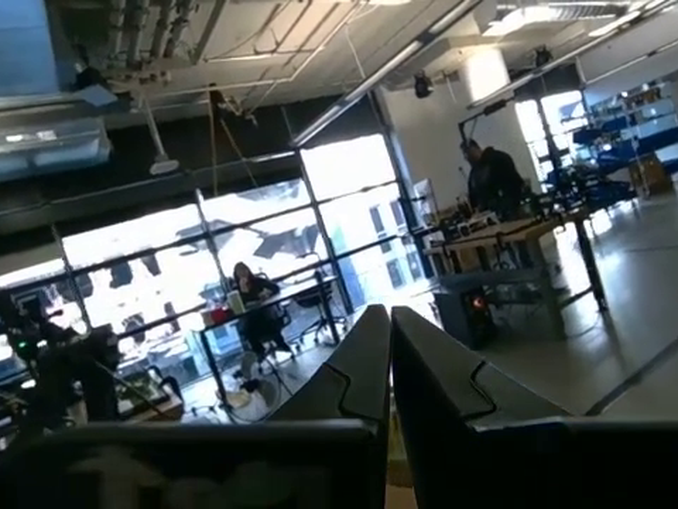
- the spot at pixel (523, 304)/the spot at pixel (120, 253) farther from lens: the spot at pixel (120, 253)
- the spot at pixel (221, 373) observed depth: 4.0m
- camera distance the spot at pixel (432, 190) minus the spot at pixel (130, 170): 0.7m
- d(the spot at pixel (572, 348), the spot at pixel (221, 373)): 2.8m
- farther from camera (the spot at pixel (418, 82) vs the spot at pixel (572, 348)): the spot at pixel (418, 82)
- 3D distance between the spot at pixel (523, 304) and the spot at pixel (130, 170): 3.6m
